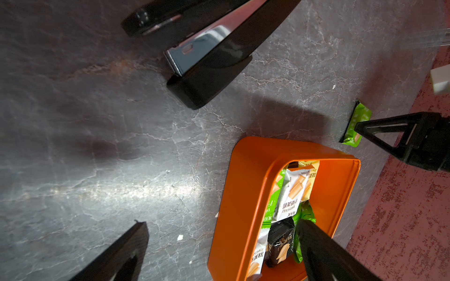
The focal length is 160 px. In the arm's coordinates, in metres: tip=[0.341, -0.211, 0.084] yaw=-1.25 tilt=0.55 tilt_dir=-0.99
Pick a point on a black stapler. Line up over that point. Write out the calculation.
Black stapler: at (211, 57)
Spot straight below the gripper: (185, 172)
Offset right in the image ≈ 0.018 m
Offset up in the image ≈ 0.094 m
Image right, in the arm's axes = (cos(yaw), sin(yaw)) = (cos(-1.25), sin(-1.25)) = (0.315, -0.949)
Image up, in the arm's axes = (-sin(yaw), cos(yaw)) = (0.949, 0.315)
Move = offset right × image right + offset up × image up = 0.018 × (0.315, -0.949) + 0.094 × (0.949, 0.315) = (0.095, 0.013) m
Target = tip + move = (0.341, -0.211) + (0.095, 0.013) = (0.436, -0.198) m
Length of the move = √(0.095² + 0.013²) = 0.096 m
Lined up to begin with (within 0.02 m)? 0.096 ≥ 0.02, so no
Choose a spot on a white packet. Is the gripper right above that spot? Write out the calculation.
White packet: at (296, 178)
Spot straight below the gripper: (185, 172)
Offset right in the image ≈ 0.123 m
Offset up in the image ≈ -0.025 m
Image right, in the arm's axes = (cos(yaw), sin(yaw)) = (cos(-1.25), sin(-1.25)) = (0.315, -0.949)
Image up, in the arm's axes = (-sin(yaw), cos(yaw)) = (0.949, 0.315)
Move = offset right × image right + offset up × image up = 0.123 × (0.315, -0.949) + (-0.025) × (0.949, 0.315) = (0.015, -0.125) m
Target = tip + move = (0.341, -0.211) + (0.015, -0.125) = (0.356, -0.336) m
Length of the move = √(0.015² + (-0.125)²) = 0.126 m
Lined up (within 0.02 m)? 0.126 ≥ 0.02, so no
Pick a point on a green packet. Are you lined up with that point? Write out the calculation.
Green packet: at (361, 115)
Spot straight below the gripper: (185, 172)
Offset right in the image ≈ 0.323 m
Offset up in the image ≈ 0.022 m
Image right, in the arm's axes = (cos(yaw), sin(yaw)) = (cos(-1.25), sin(-1.25)) = (0.315, -0.949)
Image up, in the arm's axes = (-sin(yaw), cos(yaw)) = (0.949, 0.315)
Move = offset right × image right + offset up × image up = 0.323 × (0.315, -0.949) + 0.022 × (0.949, 0.315) = (0.123, -0.300) m
Target = tip + move = (0.341, -0.211) + (0.123, -0.300) = (0.464, -0.511) m
Length of the move = √(0.123² + (-0.300)²) = 0.324 m
Lined up (within 0.02 m)? 0.324 ≥ 0.02, so no
